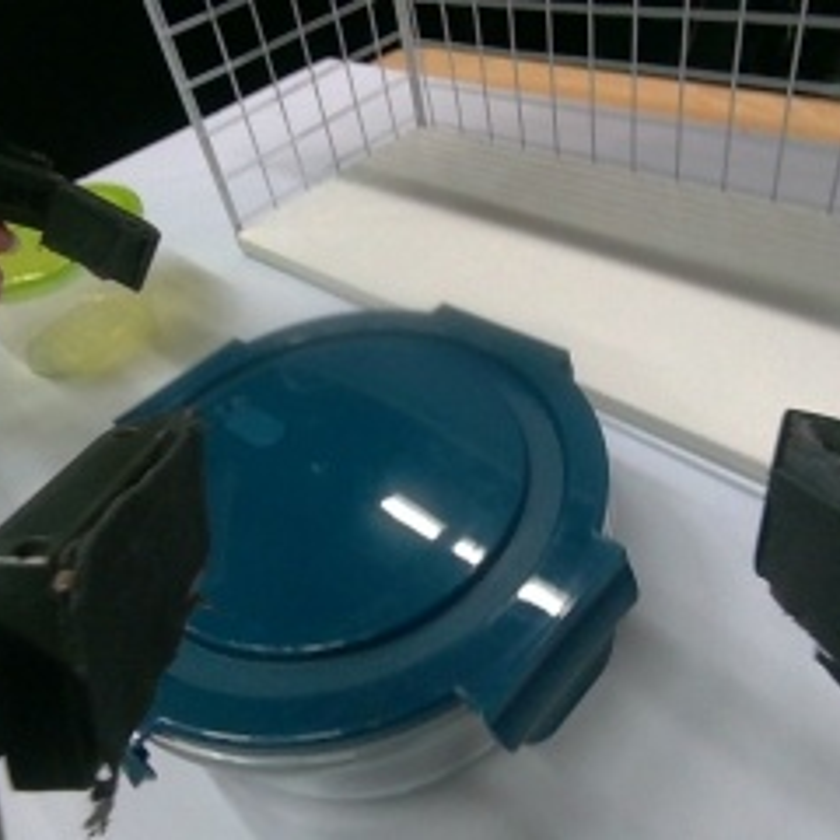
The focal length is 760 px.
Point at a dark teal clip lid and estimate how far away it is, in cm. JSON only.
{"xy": [383, 526], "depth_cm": 18.5}
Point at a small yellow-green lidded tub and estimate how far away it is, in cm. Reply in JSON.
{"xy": [64, 295], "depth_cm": 34.7}
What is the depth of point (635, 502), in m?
0.262
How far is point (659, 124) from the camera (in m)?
0.461
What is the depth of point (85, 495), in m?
0.074
